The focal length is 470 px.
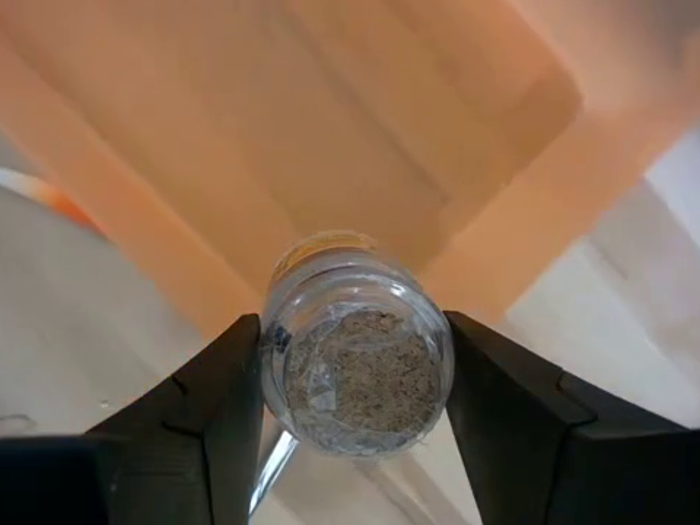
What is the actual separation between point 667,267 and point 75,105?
0.887ft

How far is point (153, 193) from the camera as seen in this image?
0.643 ft

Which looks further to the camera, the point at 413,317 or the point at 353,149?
the point at 353,149

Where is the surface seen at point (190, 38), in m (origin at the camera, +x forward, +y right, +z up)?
(0.194, -0.067, 0.094)

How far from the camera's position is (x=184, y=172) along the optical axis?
0.20 m

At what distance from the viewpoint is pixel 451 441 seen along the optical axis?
220mm

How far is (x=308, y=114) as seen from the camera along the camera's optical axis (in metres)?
0.20

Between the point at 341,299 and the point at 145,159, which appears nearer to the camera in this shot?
the point at 341,299

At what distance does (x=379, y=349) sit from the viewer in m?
0.09

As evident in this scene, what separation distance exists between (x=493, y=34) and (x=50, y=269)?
0.709ft

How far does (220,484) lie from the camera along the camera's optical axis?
0.204 feet

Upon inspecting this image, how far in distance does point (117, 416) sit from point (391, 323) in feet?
0.16

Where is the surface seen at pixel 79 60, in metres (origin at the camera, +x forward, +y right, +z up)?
(0.188, -0.113, 0.084)

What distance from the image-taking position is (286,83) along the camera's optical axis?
20.0 cm

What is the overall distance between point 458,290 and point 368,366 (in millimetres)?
133

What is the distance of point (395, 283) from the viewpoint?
3.72 inches

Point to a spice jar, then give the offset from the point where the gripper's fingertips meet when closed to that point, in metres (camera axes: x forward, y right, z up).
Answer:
(359, 363), offset (-0.020, -0.001, -0.002)

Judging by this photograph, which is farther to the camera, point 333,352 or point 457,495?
point 457,495
